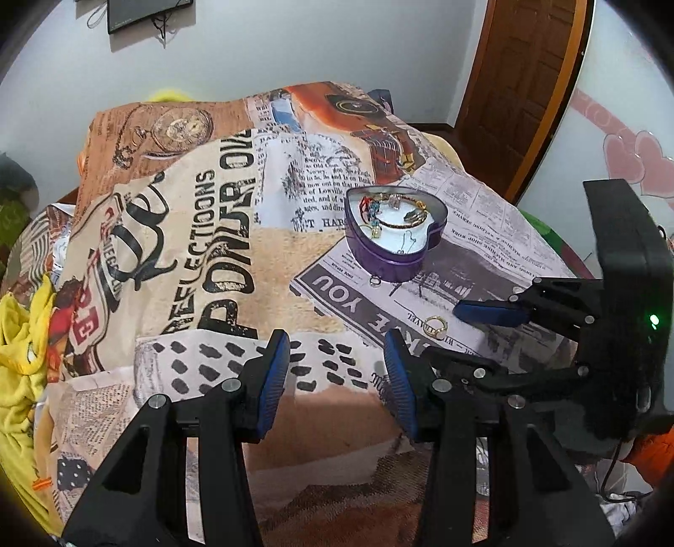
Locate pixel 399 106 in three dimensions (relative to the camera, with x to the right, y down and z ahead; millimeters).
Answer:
(434, -1170, 1526)

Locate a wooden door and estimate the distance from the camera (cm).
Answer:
[518, 84], 107.3 cm

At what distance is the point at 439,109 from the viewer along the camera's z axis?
169.9cm

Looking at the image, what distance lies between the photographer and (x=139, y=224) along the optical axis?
0.210 metres

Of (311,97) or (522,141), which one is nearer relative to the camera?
(311,97)

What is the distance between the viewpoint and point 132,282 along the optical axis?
0.567 ft

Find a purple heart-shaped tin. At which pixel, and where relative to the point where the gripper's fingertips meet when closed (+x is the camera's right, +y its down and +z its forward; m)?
[392, 236], offset (0.046, -0.065, 0.083)

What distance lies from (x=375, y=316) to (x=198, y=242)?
0.168 metres

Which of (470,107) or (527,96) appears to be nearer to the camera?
(527,96)

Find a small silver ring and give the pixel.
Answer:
[375,281]

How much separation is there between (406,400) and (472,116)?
2.216 meters

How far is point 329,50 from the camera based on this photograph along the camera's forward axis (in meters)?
1.014

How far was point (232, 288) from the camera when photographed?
0.549ft

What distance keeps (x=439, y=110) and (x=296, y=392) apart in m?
2.262

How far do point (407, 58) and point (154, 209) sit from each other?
1.767 meters

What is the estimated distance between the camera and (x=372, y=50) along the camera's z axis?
109.7cm

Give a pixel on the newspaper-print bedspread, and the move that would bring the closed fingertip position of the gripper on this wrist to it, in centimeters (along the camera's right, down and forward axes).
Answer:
(202, 236), offset (-12.6, -6.8, 8.7)

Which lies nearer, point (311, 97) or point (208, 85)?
point (311, 97)

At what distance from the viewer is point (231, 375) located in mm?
130

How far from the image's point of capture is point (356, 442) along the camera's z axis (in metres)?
0.107

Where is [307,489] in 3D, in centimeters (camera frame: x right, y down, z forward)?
(-1.4, 9.9, 8.6)

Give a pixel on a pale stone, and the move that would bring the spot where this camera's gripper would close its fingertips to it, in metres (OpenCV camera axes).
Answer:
[436, 326], offset (0.075, 0.007, 0.054)
